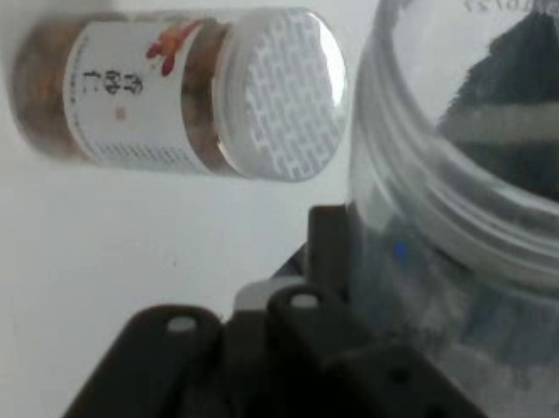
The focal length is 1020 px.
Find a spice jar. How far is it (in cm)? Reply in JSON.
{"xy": [193, 90], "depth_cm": 35.9}
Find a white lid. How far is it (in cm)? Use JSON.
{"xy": [280, 82], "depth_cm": 36.3}
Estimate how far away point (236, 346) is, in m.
0.142
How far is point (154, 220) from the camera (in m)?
0.483
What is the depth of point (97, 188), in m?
0.451
